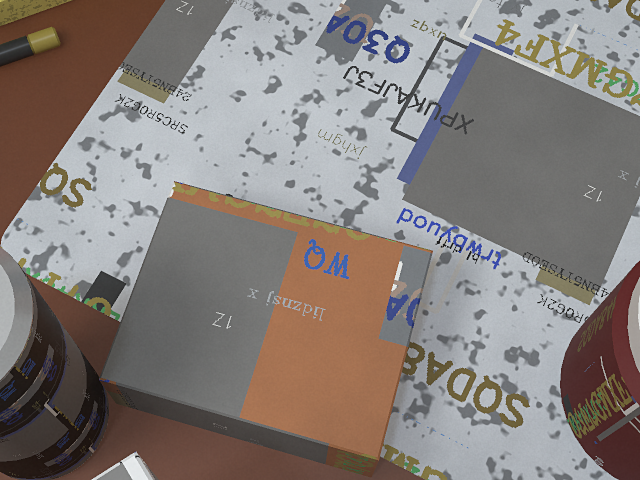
(1) Give the depth of the box at column 268, row 328 relative to the camera.
1) 4.0 inches
2) 2.1 inches
3) 7.7 inches
4) 14.8 inches
Solution: 4
(2) What distance is pixel column 201, row 407 from the camera at?
1) 4.1 inches
2) 14.4 inches
3) 7.7 inches
Solution: 2
(3) From the camera, how far is pixel column 634, row 371?
1) 21.2 inches
2) 56.1 inches
3) 34.5 inches
4) 13.1 inches
Solution: 4
(4) How far away from the viewer does pixel column 96, row 390 sit?
1) 8.2 inches
2) 14.8 inches
Solution: 2
(5) Distance of pixel column 505, row 449 from the lens?
1) 23.3 inches
2) 15.8 inches
3) 34.4 inches
Solution: 2
(6) So is pixel column 620, row 419 further from the camera than 25 inches, would you say?
1) Yes
2) No
Solution: 2
(7) What's the 3D distance pixel column 207, row 244 to the box at column 268, row 328?
1) 1.6 inches
2) 2.6 inches
3) 1.0 inches
4) 4.2 inches
Solution: 1
(8) Can you tell how far pixel column 573, row 372 is from the camera?
1) 7.5 inches
2) 15.2 inches
3) 3.7 inches
4) 1.8 inches
Solution: 2
